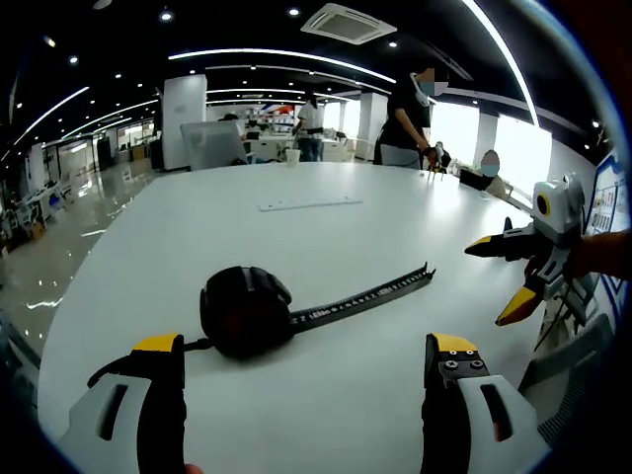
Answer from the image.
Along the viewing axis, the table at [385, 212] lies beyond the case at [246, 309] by 0.413 m.
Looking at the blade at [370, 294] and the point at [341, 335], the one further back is the blade at [370, 294].
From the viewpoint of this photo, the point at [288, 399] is 0.155 m away.
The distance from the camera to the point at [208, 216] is 0.470 m.
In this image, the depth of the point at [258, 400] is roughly 0.151 m.
